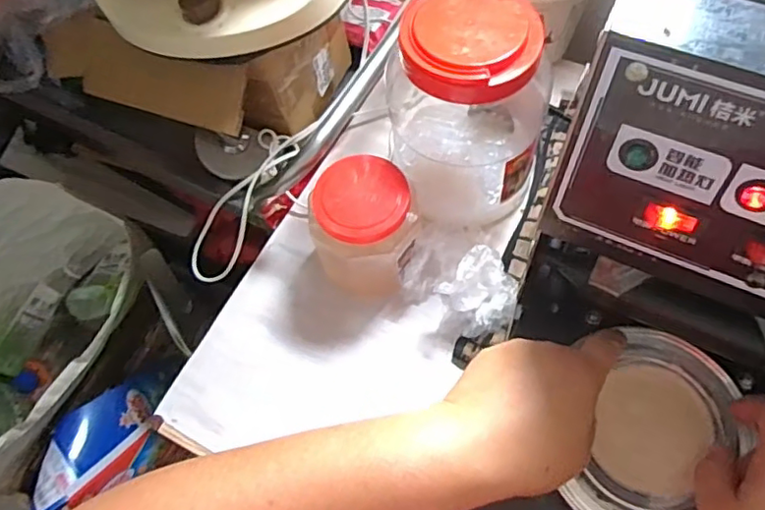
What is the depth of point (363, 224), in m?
0.537
